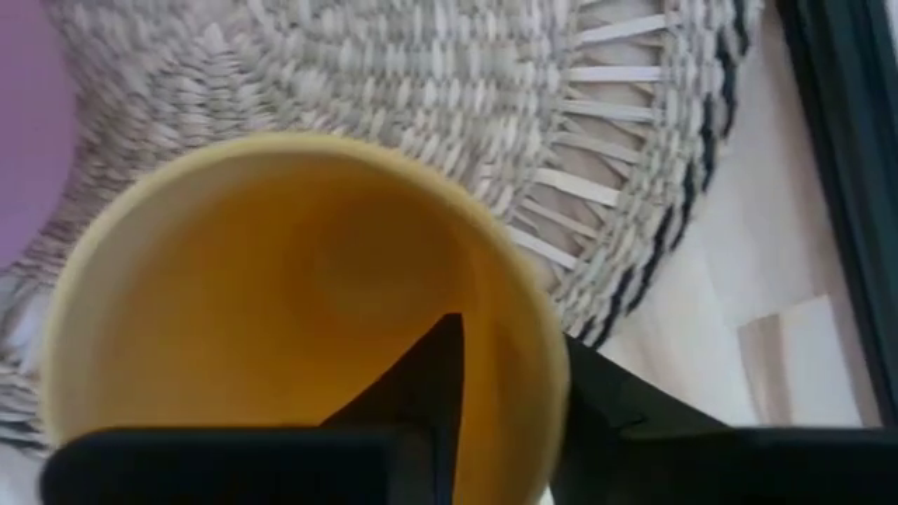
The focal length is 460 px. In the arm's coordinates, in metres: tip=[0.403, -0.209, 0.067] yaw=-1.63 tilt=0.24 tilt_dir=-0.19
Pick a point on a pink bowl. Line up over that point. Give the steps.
Pink bowl: pixel (35, 84)
Going straight down, the gripper lands at: (473, 280)
Offset right in the picture ≈ -0.153 m
Offset up in the picture ≈ 0.071 m
Picture right, in the arm's axes = (cos(yaw), sin(yaw)) = (cos(-1.63), sin(-1.63)) = (-0.059, -0.998)
Picture up, in the arm's axes = (-sin(yaw), cos(yaw)) = (0.998, -0.059)
Move = offset right × picture right + offset up × picture up = -0.153 × (-0.059, -0.998) + 0.071 × (0.998, -0.059) = (0.080, 0.149) m
Goal = tip + move = (0.403, -0.209) + (0.080, 0.149) = (0.483, -0.060) m
Distance to move = √(0.080² + 0.149²) = 0.169 m
Lined up before moving (within 0.02 m)? 0.169 ≥ 0.02, so no
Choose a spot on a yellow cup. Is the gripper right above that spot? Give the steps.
Yellow cup: pixel (267, 271)
Going straight down, the gripper lands at: (473, 280)
Offset right in the picture ≈ -0.060 m
Offset up in the picture ≈ 0.011 m
Picture right, in the arm's axes = (cos(yaw), sin(yaw)) = (cos(-1.63), sin(-1.63)) = (-0.059, -0.998)
Picture up, in the arm's axes = (-sin(yaw), cos(yaw)) = (0.998, -0.059)
Move = offset right × picture right + offset up × picture up = -0.060 × (-0.059, -0.998) + 0.011 × (0.998, -0.059) = (0.015, 0.059) m
Goal = tip + move = (0.403, -0.209) + (0.015, 0.059) = (0.418, -0.150) m
Distance to move = √(0.015² + 0.059²) = 0.061 m
Lined up (within 0.02 m)? 0.061 ≥ 0.02, so no
